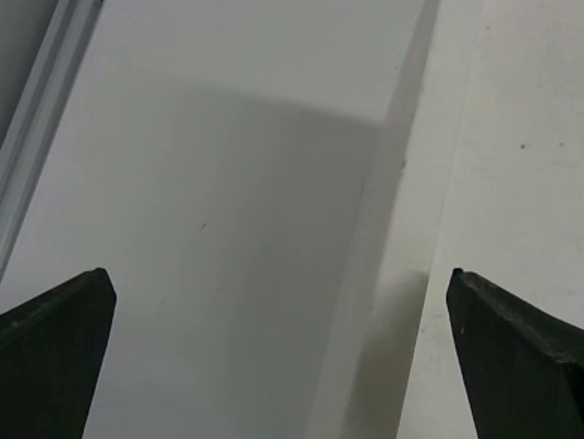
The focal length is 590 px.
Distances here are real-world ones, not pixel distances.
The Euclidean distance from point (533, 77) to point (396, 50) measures 11.2 inches.
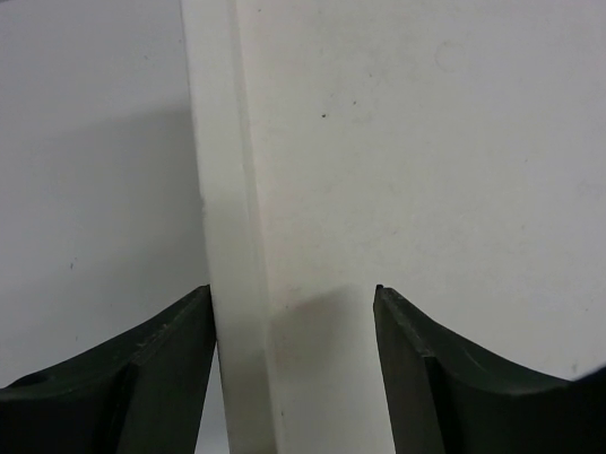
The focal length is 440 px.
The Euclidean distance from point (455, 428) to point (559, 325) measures 5.5 inches.
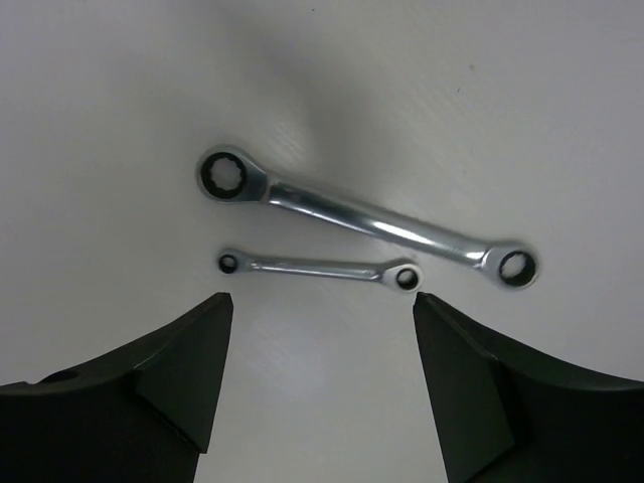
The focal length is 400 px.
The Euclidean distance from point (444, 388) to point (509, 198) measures 7.0 inches.
